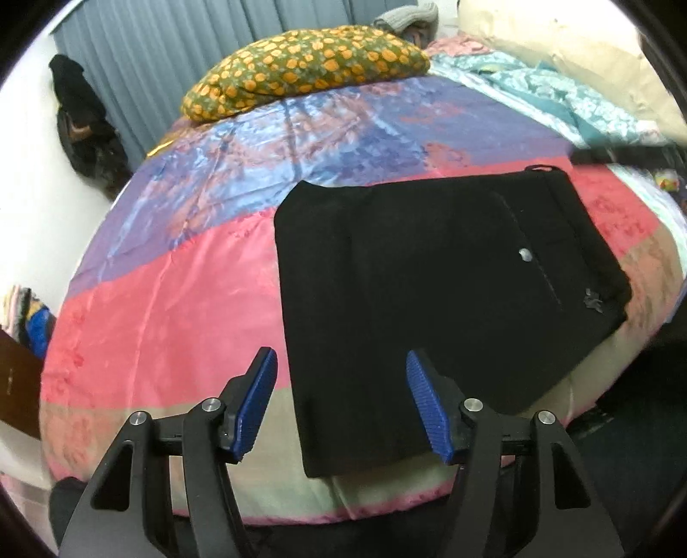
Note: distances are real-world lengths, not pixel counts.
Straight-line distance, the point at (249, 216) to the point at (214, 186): 16.7 cm.
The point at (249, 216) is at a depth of 34.8 cm.
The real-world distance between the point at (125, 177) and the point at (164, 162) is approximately 188.0 cm.
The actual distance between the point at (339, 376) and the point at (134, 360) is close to 26.3 cm.
